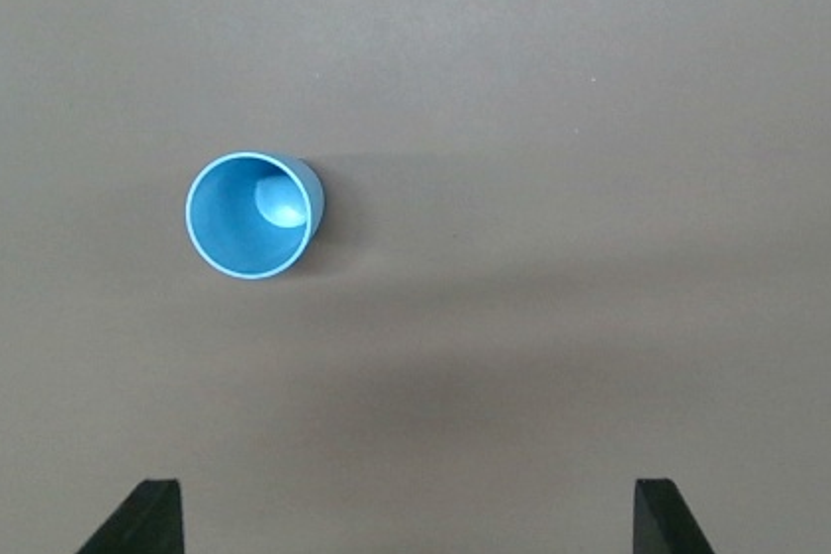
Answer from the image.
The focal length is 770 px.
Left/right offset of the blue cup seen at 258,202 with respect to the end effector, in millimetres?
141mm to the left.
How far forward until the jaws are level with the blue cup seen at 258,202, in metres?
0.414m.
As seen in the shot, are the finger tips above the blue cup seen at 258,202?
No.
